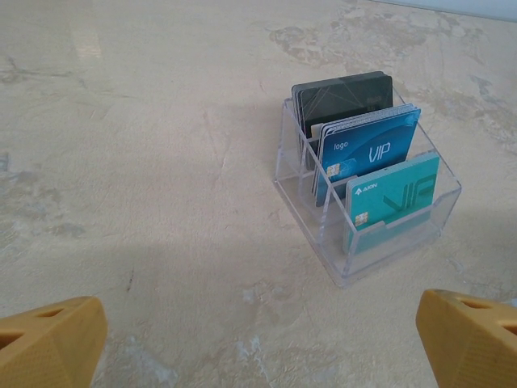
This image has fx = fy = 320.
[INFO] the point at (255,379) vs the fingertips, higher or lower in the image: lower
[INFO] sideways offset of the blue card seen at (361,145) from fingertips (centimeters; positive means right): 7.1
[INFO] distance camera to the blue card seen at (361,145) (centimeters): 21.5
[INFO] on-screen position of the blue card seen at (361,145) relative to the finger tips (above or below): above
